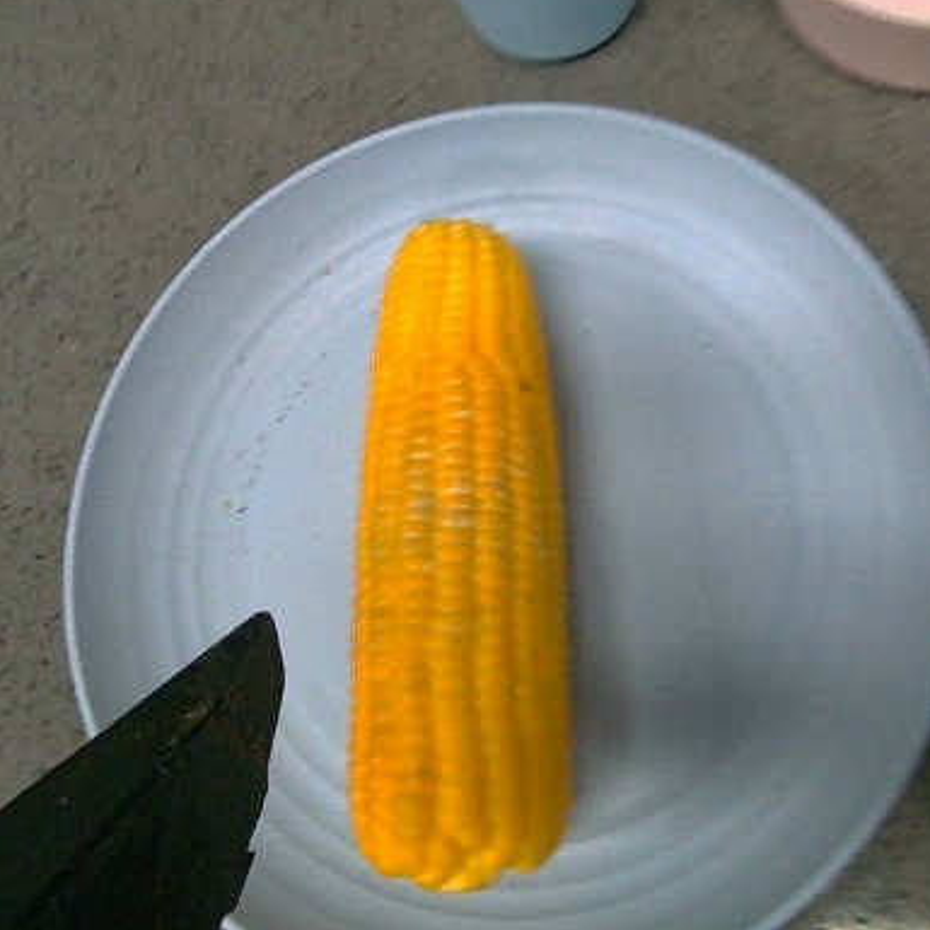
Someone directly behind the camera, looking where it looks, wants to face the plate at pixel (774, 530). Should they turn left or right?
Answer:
Right
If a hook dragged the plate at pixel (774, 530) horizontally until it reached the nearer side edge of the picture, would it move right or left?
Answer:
Right
